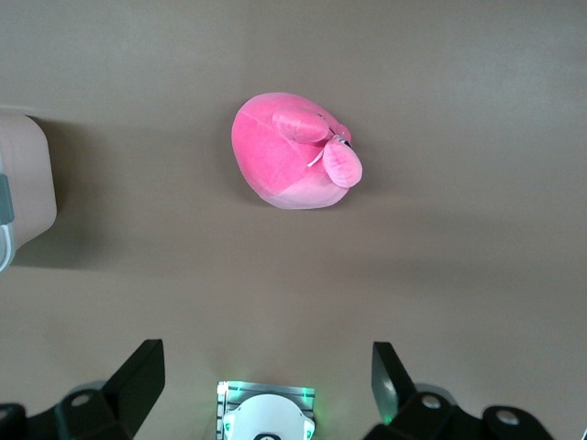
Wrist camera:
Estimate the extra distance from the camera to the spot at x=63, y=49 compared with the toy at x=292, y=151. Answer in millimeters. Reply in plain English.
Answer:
111mm farther.
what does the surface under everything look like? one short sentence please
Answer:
it's a plain, smooth greyish-beige surface.
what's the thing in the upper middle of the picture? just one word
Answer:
plushie
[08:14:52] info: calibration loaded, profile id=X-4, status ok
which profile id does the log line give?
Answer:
profile id X-4
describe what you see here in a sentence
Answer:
a pink stuffed toy lies on a plain greyish surface, with a pale rounded container partly in view on the left and black gripper parts along the bottom edge.
